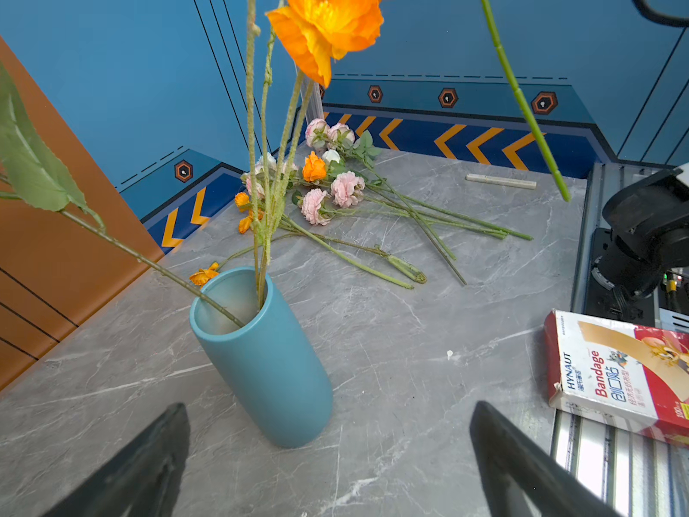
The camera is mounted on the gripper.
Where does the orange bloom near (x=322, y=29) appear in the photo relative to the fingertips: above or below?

above

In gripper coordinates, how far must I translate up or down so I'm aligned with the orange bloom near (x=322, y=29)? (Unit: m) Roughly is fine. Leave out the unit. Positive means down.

-0.12

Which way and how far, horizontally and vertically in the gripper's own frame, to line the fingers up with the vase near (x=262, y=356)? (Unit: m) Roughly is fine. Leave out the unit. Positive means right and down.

[-0.05, 0.09]

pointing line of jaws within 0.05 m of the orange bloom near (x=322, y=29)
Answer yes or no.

no

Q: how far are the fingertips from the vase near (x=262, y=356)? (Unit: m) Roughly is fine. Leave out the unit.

0.15

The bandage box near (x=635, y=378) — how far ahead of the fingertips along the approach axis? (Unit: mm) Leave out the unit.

150

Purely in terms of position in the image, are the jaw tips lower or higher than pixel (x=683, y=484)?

higher

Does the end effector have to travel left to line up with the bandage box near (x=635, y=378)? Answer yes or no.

no

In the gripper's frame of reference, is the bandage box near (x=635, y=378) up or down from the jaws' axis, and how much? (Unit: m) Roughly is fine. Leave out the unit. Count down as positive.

0.16

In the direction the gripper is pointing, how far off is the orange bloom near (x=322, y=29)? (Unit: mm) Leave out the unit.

110

